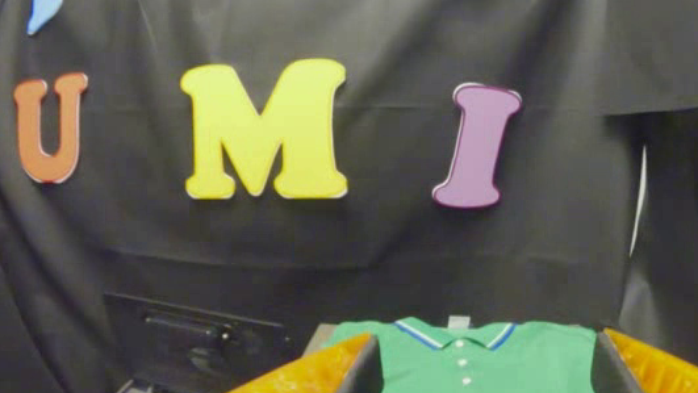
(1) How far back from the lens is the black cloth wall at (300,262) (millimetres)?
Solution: 892 millimetres
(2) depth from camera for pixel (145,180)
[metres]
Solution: 0.892 metres
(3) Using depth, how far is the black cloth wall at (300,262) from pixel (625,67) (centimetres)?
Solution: 79.1 centimetres
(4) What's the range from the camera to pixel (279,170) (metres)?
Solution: 0.851 metres
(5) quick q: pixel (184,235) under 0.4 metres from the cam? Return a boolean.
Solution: False
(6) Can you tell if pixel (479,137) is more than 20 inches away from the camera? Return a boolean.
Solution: True
